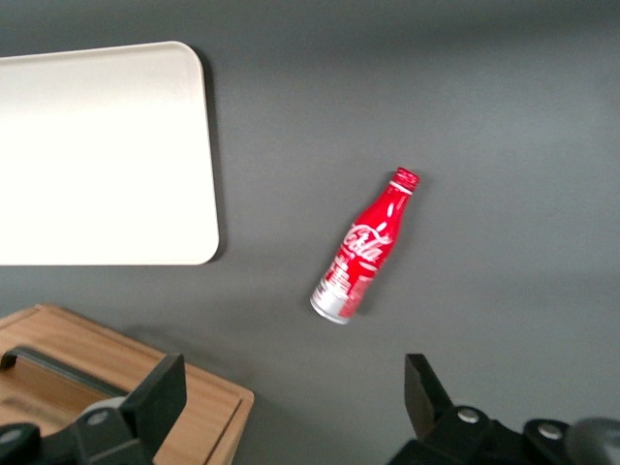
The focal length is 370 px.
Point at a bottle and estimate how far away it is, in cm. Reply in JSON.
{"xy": [371, 237], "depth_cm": 39.6}
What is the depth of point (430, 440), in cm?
8.4
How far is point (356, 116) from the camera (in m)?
0.43
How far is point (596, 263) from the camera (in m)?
0.42
